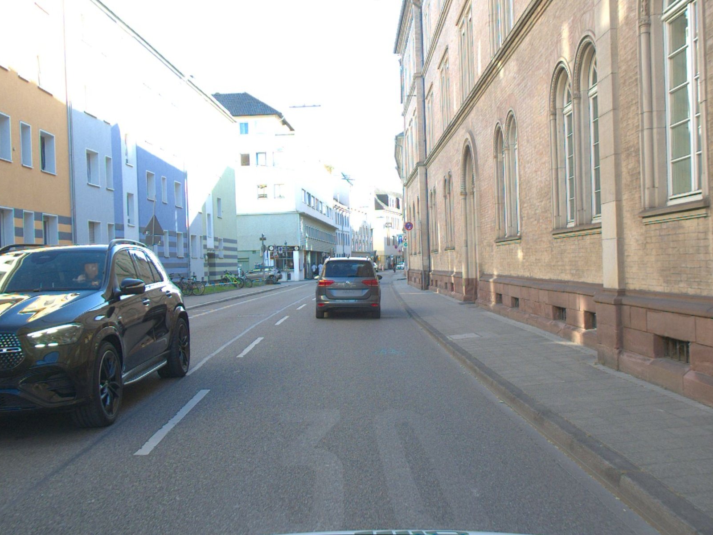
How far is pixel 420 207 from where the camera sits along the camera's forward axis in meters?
35.5

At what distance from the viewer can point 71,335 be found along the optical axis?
258 inches

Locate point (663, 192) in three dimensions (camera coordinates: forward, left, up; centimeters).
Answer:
(765, -330, 76)

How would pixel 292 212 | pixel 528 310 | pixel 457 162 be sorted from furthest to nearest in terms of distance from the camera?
1. pixel 292 212
2. pixel 457 162
3. pixel 528 310

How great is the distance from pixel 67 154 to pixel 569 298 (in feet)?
70.6

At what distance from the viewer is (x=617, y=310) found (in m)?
8.74

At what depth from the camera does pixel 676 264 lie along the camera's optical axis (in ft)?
24.5

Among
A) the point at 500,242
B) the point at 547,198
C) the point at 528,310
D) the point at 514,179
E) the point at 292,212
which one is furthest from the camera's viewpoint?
the point at 292,212

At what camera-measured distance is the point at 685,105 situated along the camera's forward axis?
26.0 ft

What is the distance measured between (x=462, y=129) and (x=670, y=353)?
663 inches

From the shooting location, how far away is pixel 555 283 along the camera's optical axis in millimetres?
13161

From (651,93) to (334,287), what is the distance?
11.6m

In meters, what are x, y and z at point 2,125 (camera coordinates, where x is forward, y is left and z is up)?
(22.93, 11.15, 4.25)

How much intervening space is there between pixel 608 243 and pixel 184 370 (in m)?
5.83

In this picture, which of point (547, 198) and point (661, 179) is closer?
point (661, 179)

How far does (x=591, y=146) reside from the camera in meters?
11.4

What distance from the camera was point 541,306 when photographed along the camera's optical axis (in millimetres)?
13986

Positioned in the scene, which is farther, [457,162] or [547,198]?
[457,162]

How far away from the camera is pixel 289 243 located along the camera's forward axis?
70028 millimetres

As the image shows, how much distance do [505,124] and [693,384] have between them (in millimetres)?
11044

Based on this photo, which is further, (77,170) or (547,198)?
(77,170)

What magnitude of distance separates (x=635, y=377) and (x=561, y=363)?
4.62 ft

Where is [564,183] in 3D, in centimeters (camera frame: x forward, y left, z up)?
(1282, -373, 143)
